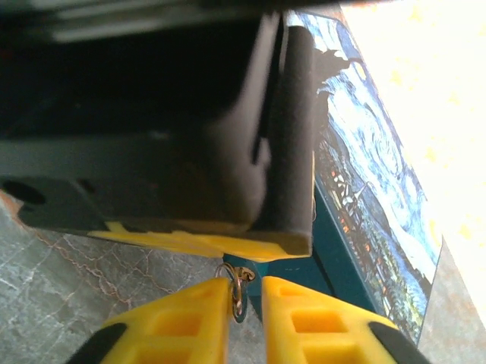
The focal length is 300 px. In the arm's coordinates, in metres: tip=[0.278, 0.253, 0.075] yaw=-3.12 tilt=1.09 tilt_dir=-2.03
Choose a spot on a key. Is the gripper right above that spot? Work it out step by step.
Key: at (238, 297)
Where the gripper would land: (240, 291)
Offset right in the picture: about -0.002 m
Offset up in the picture: about -0.002 m
Picture right, in the arm's axes = (cos(yaw), sin(yaw)) = (cos(-3.12), sin(-3.12)) = (-1.000, -0.022)
Picture up, in the arm's axes = (-sin(yaw), cos(yaw)) = (0.022, -1.000)
Move = offset right * picture right + offset up * picture up = -0.002 * (-1.000, -0.022) + (-0.002) * (0.022, -1.000) = (0.002, 0.002) m
Target = tip + move = (0.278, 0.253) + (0.002, 0.002) = (0.280, 0.255) m
Length of the move = sqrt(0.002^2 + 0.002^2) = 0.003 m
Lined up (within 0.02 m)? 0.003 < 0.02, so yes
